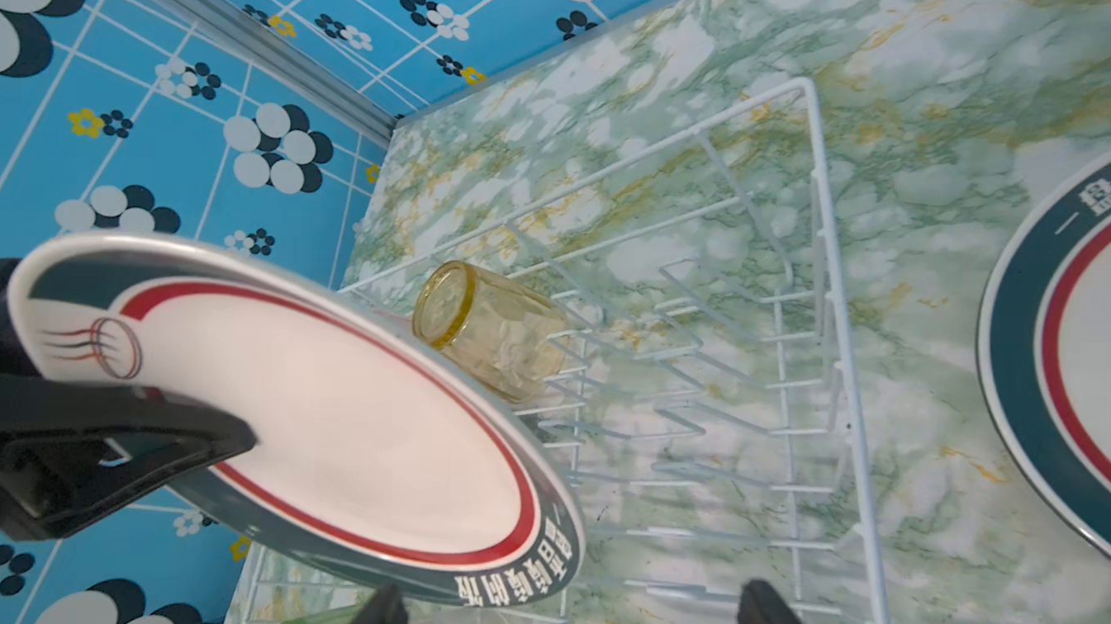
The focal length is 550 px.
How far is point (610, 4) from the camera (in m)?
0.595
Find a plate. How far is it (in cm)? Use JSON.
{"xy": [396, 479], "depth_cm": 20.1}
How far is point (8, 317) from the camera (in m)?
0.189
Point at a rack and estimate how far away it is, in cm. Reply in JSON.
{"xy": [699, 424], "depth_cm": 35.2}
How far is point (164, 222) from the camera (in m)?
0.720
